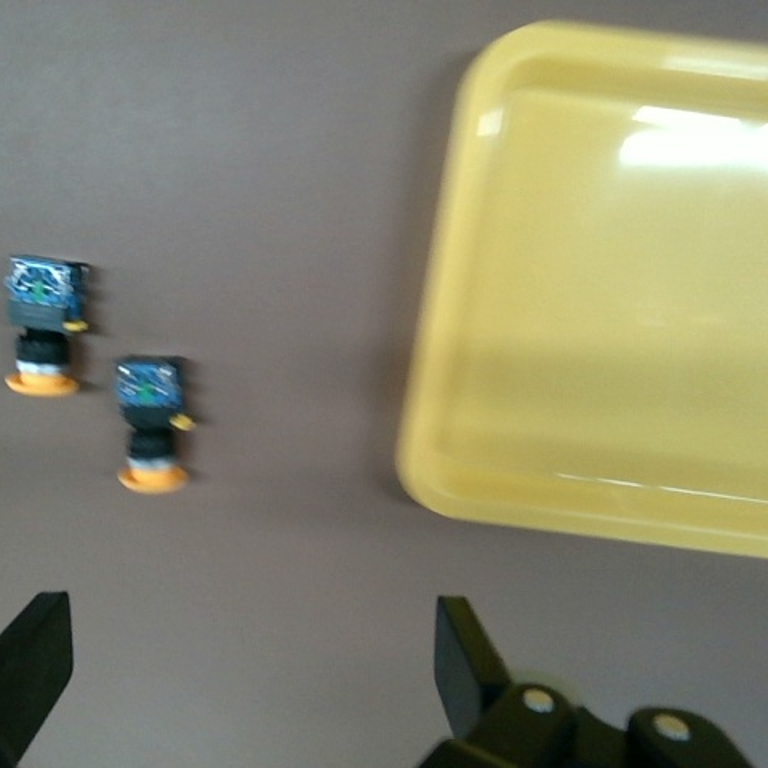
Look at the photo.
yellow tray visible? yes
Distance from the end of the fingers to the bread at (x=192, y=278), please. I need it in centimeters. can't see any bread
